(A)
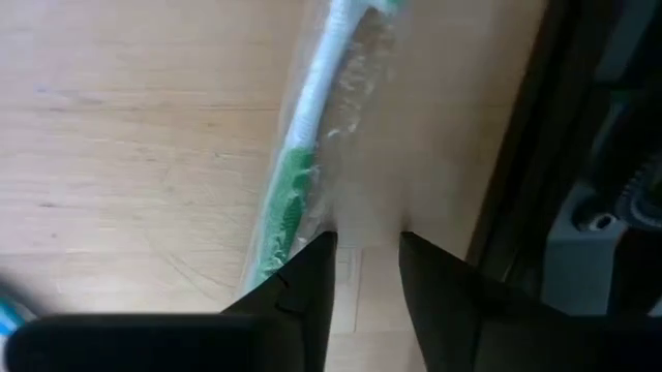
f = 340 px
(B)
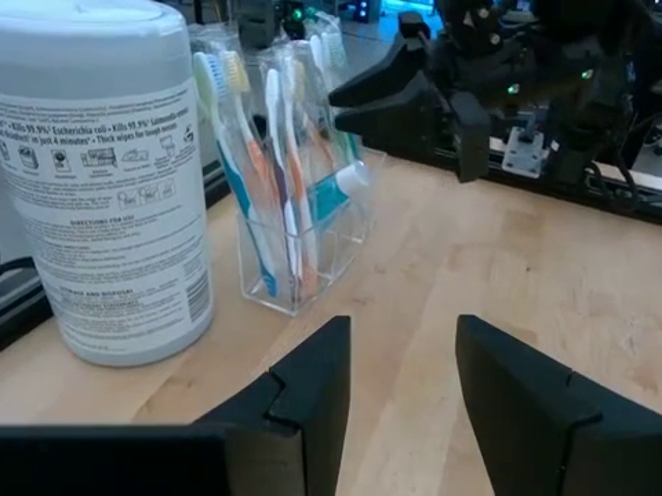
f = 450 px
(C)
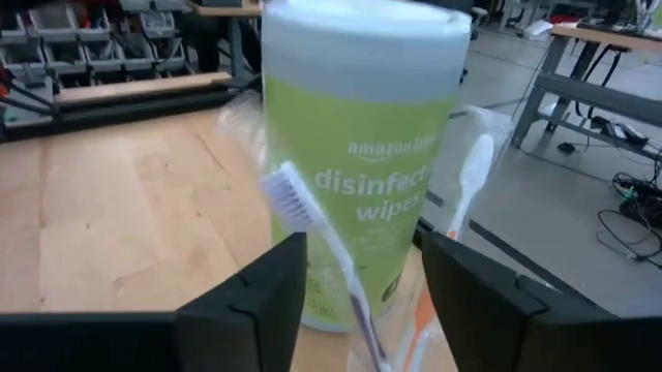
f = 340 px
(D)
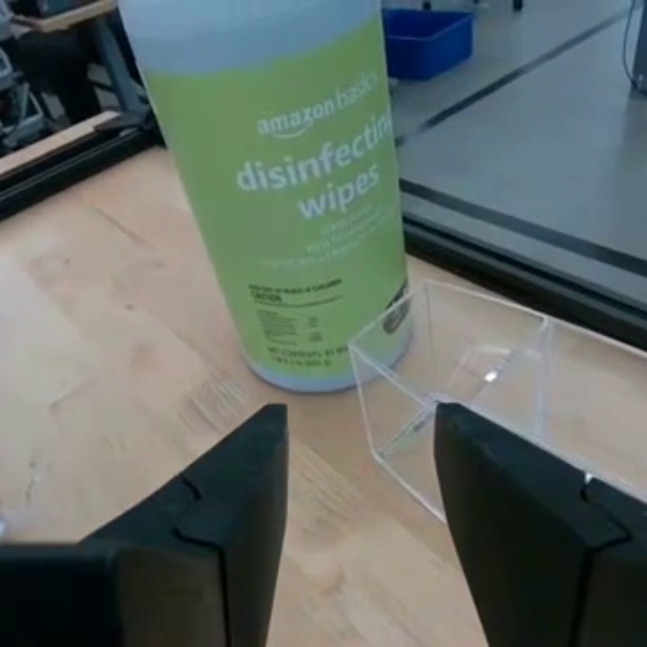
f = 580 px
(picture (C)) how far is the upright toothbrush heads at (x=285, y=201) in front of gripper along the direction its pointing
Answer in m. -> 0.031 m
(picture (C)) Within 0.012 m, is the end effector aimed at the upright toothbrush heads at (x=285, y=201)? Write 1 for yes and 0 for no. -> 0
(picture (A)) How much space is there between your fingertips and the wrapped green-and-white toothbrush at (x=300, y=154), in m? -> 0.042 m
